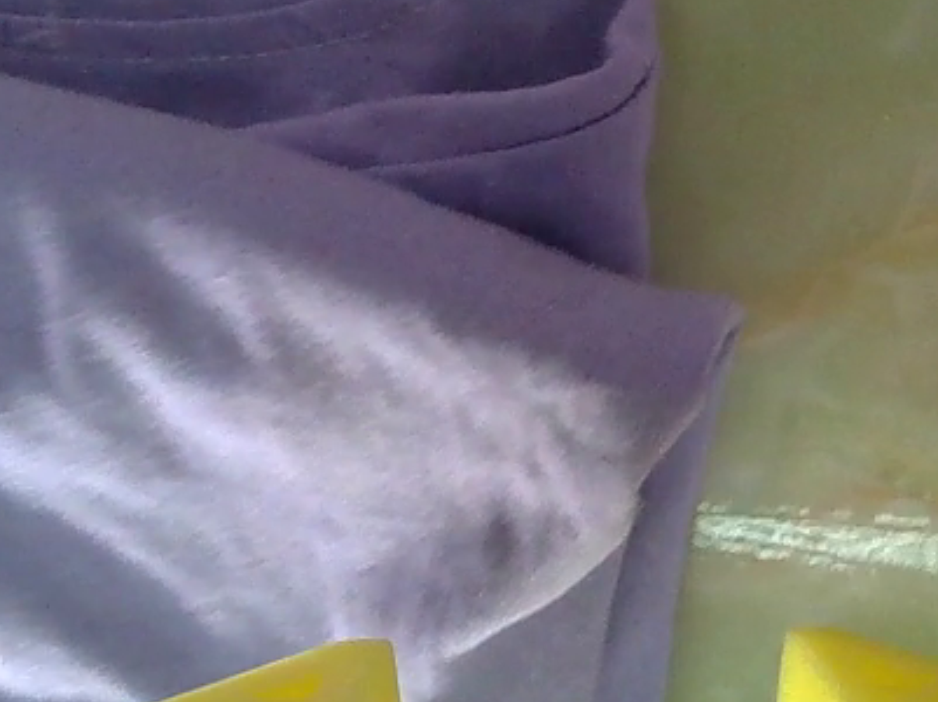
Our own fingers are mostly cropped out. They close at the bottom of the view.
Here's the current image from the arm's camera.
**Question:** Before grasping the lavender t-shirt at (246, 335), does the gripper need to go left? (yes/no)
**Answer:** yes

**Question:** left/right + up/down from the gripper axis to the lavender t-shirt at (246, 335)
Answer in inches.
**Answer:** left by 1.5 / up by 1.1

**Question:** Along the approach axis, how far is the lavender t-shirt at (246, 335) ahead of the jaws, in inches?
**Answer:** 0.9

